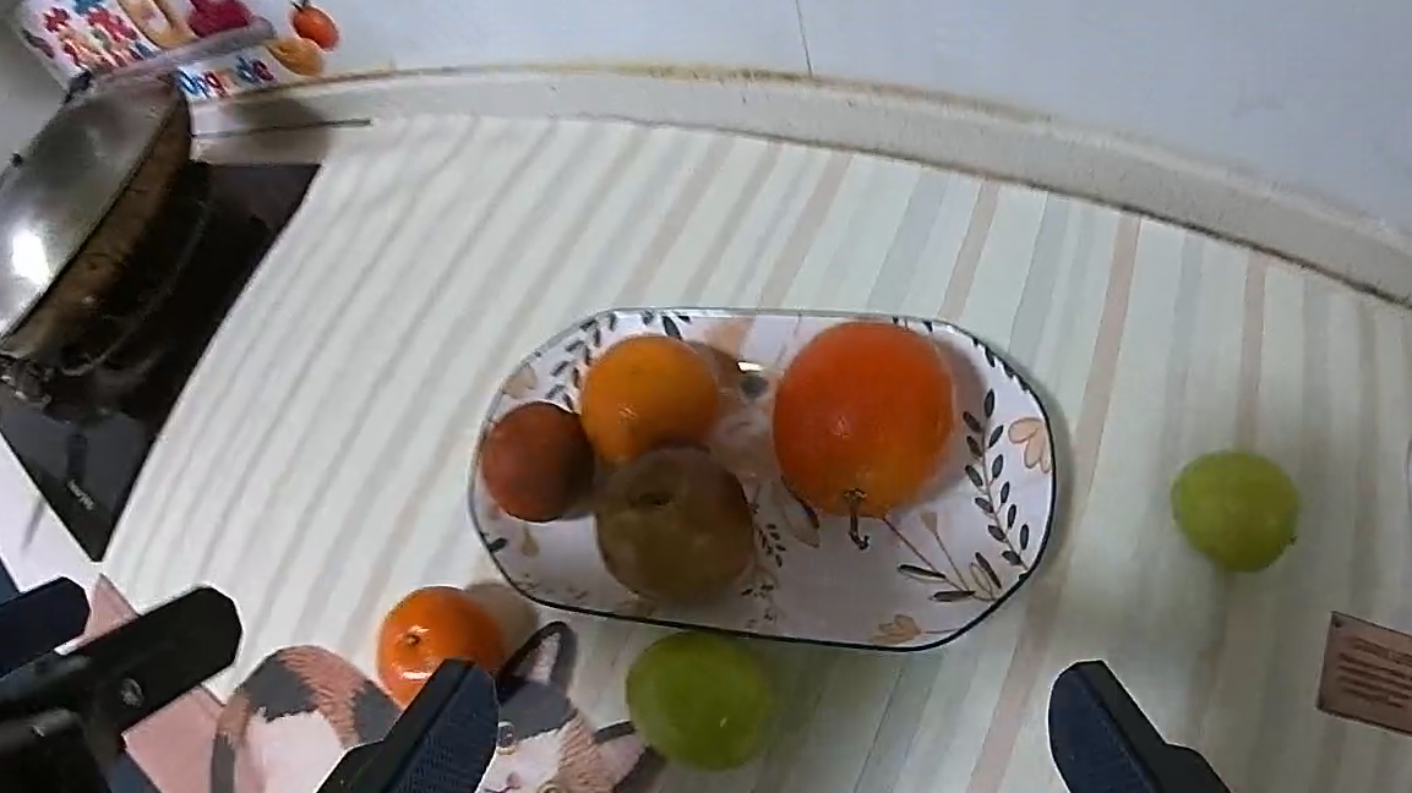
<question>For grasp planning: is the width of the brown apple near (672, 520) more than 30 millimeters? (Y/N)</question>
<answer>Y</answer>
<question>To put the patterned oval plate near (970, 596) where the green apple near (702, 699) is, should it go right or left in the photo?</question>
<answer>left</answer>
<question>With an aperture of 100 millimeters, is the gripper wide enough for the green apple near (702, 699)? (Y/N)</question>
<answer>Y</answer>
